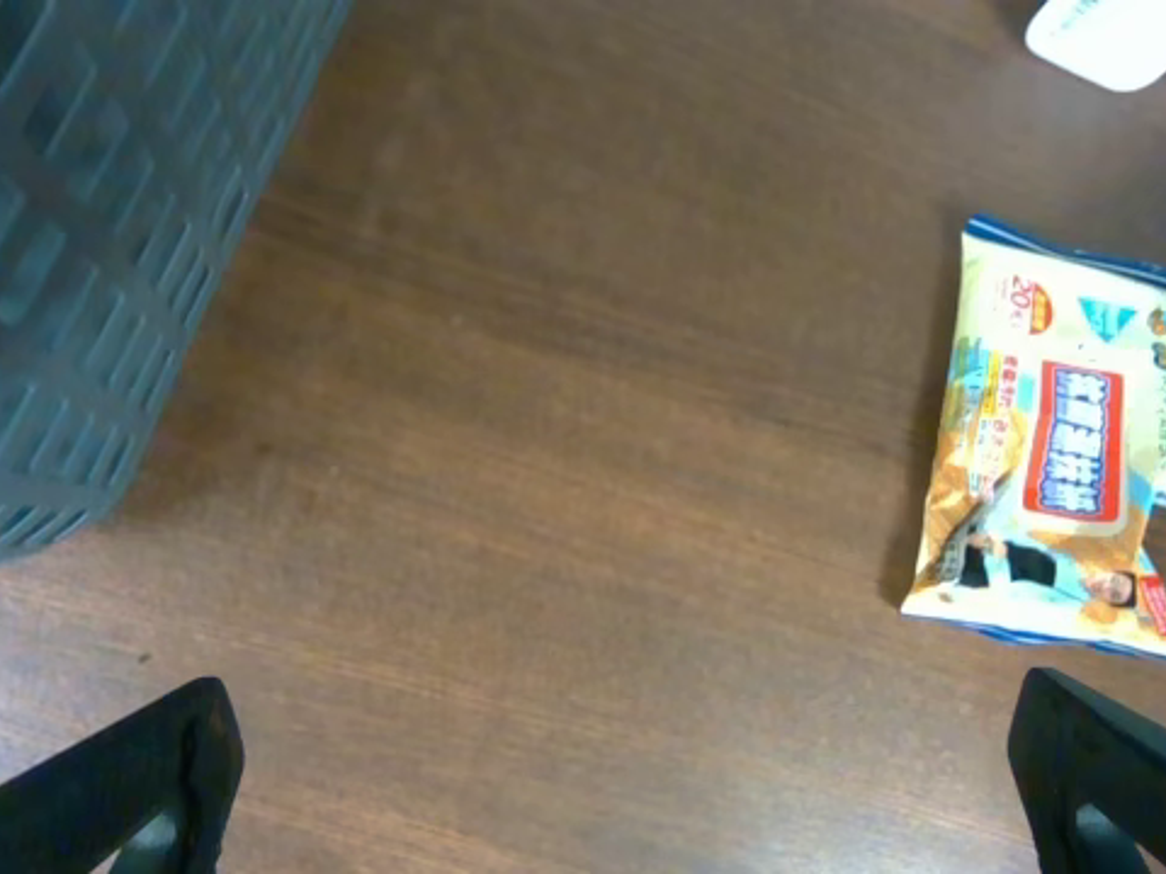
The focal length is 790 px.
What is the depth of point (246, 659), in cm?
33.4
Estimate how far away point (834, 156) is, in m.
0.444
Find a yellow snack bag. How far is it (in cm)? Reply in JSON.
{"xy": [1036, 571], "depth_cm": 38.2}
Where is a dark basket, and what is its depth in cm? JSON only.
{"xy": [71, 122], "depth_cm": 18.6}
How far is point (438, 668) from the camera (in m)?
0.349
